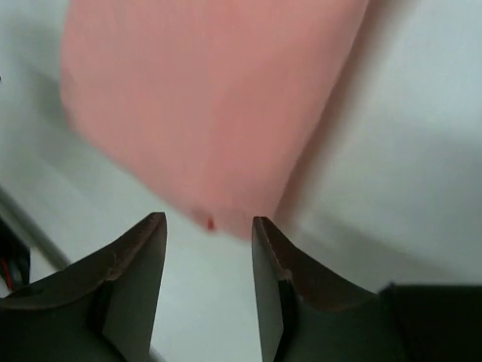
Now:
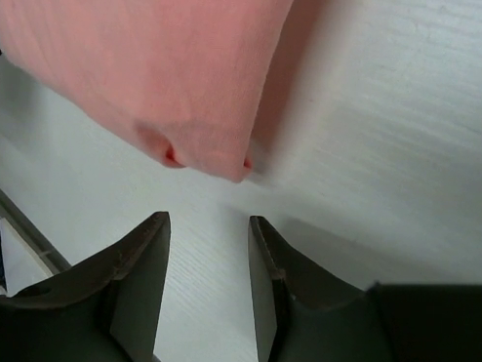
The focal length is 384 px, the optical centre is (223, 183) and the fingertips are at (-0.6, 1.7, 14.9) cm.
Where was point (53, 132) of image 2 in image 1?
[100, 185]
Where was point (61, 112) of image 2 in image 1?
[110, 171]
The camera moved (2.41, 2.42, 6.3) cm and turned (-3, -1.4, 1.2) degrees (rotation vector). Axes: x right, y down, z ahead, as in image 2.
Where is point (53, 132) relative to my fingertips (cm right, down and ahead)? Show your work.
Same point in image 1: (100, 185)
Lens distortion: small
Corrected for the turn = (100, 185) rotated by (3, 1.4, -1.2) degrees = (110, 167)
Shift in x = 110 - 53 = 57 px
Pixels from centre = 110 - 223 = -113 px
Depth = (focal length × move right - pixels from centre × move ahead) / shift = (384 × 2.41 - (-113) × 6.3) / 57 = (925.44 - (-711.9)) / 57 = 1637.34 / 57 = 28.7 cm
Right of the camera ≈ -12.9 cm
Down from the camera ≈ -3.9 cm
Offset = (right, down, depth) - fingertips = (-12.9, -3.9, 28.7) - (-0.6, 1.7, 14.9) = (-12.3, -5.6, 13.8) cm
Between the fingers? no
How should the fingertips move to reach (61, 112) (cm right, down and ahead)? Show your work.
Same point in image 1: (110, 171)
Lens distortion: small
Corrected for the turn = (110, 171) rotated by (3, 1.4, -1.2) degrees = (119, 153)
Shift in x = 119 - 61 = 58 px
Pixels from centre = 119 - 223 = -104 px
Depth = (focal length × move right - pixels from centre × move ahead) / shift = (384 × 2.41 - (-104) × 6.3) / 58 = (925.44 - (-655.2)) / 58 = 1580.64 / 58 = 27.3 cm
Right of the camera = (x - centre x) × depth / focal length = (61 - 223) × 27.3 / 384 = -11.5 cm
Down from the camera = (y - centre y) × depth / focal length = (112 - 183) × 27.3 / 384 = -5.0 cm
Offset = (right, down, depth) - fingertips = (-11.5, -5.0, 27.3) - (-0.6, 1.7, 14.9) = (-10.9, -6.7, 12.4) cm
Between the fingers? no
